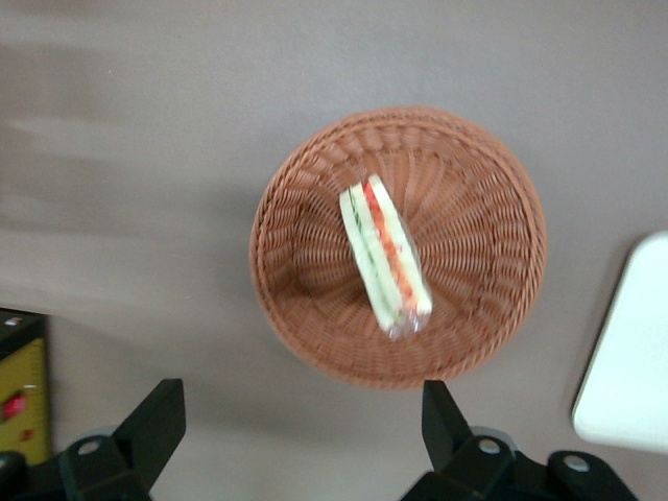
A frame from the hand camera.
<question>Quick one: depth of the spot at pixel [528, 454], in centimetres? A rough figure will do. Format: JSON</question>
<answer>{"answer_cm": 53}</answer>
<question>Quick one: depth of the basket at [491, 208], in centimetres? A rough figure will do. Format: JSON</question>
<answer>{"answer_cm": 42}</answer>
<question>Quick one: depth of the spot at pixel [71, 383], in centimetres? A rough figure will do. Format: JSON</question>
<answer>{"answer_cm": 52}</answer>
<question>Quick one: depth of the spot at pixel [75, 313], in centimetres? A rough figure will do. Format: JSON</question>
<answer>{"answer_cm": 49}</answer>
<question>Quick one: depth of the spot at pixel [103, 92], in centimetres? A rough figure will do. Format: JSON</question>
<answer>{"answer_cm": 42}</answer>
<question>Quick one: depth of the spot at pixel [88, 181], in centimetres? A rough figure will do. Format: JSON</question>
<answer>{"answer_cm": 45}</answer>
